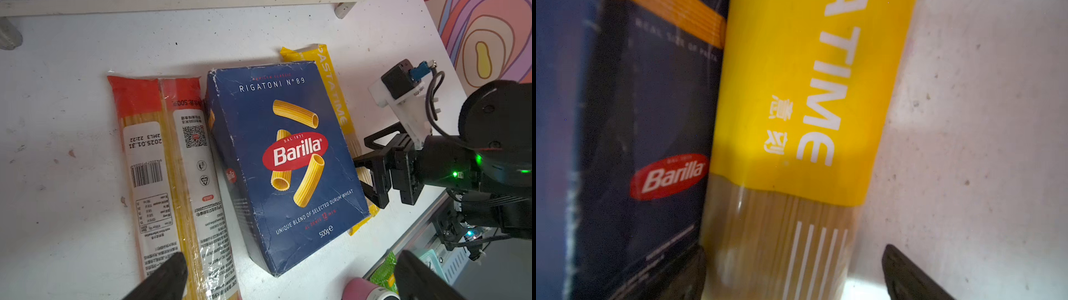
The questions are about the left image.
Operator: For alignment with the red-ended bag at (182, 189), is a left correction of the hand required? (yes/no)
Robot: yes
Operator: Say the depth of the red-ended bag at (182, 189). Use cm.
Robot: 21.5
